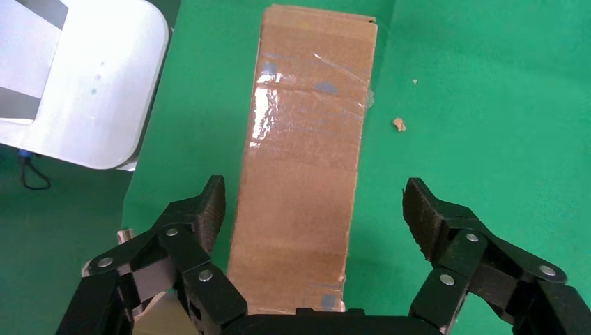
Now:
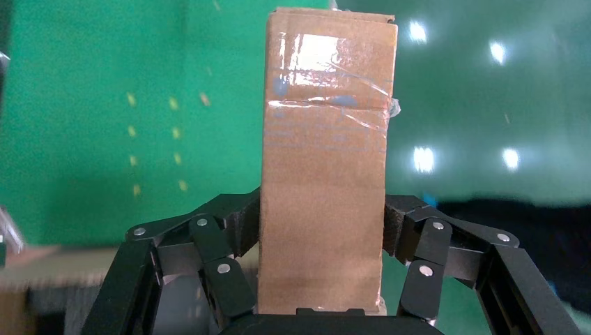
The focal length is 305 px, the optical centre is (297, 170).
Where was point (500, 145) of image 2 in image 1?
out of view
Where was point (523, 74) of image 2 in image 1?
out of view
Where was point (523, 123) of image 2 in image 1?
out of view
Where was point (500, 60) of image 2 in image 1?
out of view
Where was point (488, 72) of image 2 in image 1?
out of view
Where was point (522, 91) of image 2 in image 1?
out of view
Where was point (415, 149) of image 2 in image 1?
out of view
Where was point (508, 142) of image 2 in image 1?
out of view
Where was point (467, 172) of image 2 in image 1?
out of view
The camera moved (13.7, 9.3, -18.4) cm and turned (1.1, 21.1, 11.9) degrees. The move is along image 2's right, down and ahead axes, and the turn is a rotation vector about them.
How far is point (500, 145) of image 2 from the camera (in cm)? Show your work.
Match in image 1: out of view, so can't triangulate
Depth by eye ≈ 74.3 cm
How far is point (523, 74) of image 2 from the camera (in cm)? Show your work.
Match in image 1: out of view, so can't triangulate
Depth by eye ≈ 75.7 cm
